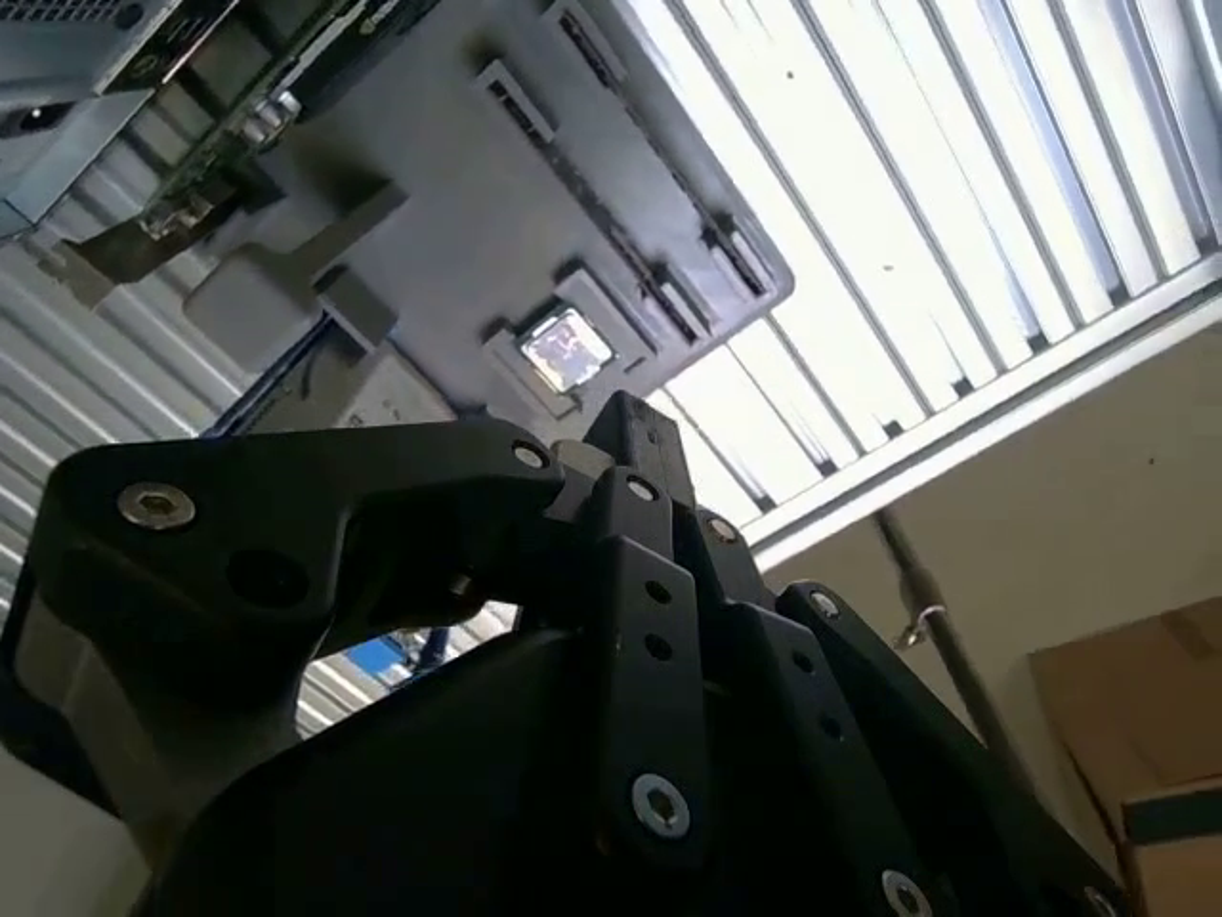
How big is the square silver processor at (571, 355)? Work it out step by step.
Real size: about 3.5 cm
Opposite edges: (543, 322), (591, 379)
Size in the image = sqrt((591 - 543)^2 + (379 - 322)^2) = 75 px
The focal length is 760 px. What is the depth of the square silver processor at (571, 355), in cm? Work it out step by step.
Distance from the camera = focal length * real size / size in the image = 760 * 3.5 / 75 = 35.5 cm
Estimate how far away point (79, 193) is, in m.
0.339
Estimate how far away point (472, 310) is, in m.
0.357
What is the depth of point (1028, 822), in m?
0.084
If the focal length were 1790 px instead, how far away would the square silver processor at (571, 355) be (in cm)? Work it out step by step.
Distance from the camera = focal length * real size / size in the image = 1790 * 3.5 / 75 = 83.5 cm
